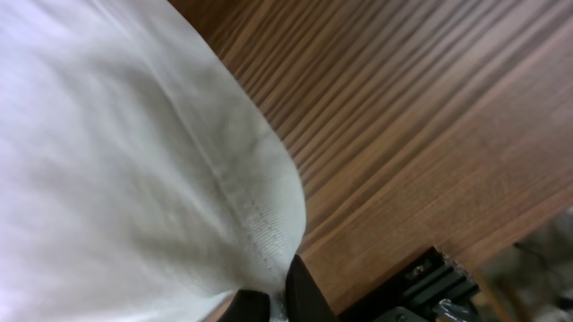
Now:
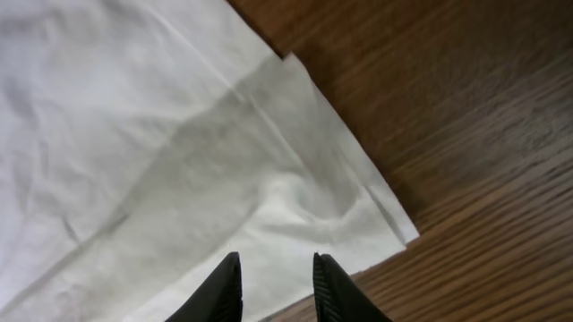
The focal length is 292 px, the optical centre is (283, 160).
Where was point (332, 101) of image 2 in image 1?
out of view
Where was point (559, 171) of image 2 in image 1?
out of view
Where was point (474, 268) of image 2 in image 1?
[280, 78]
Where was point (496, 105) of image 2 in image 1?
out of view
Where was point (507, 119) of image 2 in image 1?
out of view
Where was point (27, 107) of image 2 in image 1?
out of view
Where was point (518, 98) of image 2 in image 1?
out of view
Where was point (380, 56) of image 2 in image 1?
out of view
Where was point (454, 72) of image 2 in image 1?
out of view
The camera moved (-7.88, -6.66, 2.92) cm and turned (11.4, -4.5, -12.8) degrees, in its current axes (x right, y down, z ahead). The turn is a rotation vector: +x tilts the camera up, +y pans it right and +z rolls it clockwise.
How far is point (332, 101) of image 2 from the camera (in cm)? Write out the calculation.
Match in image 1: out of view, so can't triangulate
Depth by eye: about 12.9 cm
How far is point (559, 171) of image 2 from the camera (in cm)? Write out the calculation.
Match in image 1: out of view, so can't triangulate
Depth by eye: about 12.8 cm
